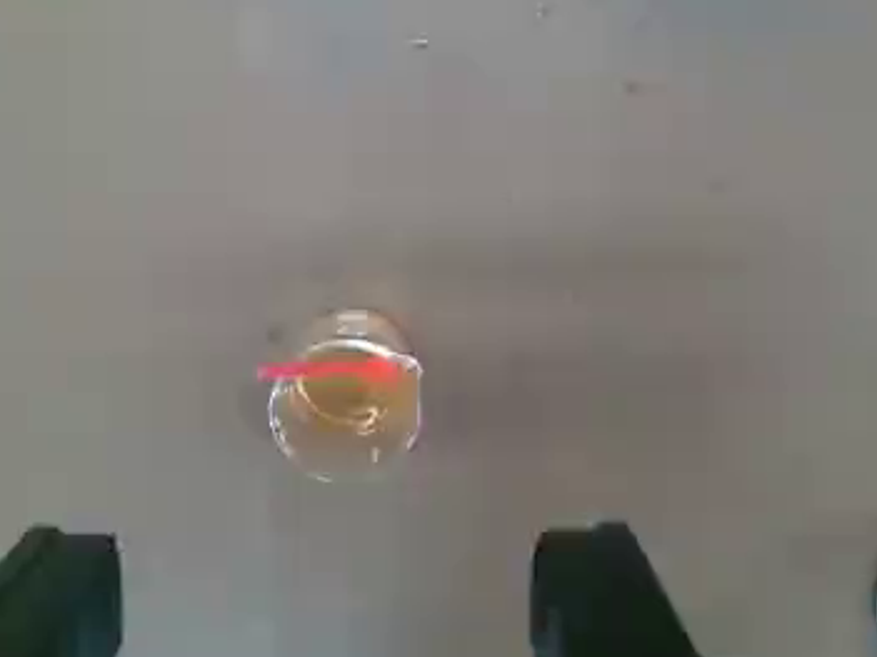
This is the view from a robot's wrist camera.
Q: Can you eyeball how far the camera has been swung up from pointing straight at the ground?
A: 15 deg
